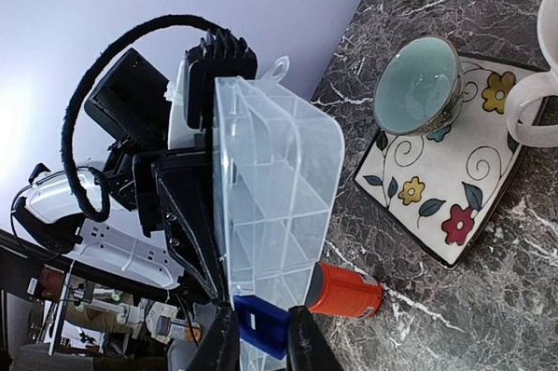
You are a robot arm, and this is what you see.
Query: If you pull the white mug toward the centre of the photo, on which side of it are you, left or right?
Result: Left
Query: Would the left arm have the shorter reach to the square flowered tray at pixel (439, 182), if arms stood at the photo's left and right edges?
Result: No
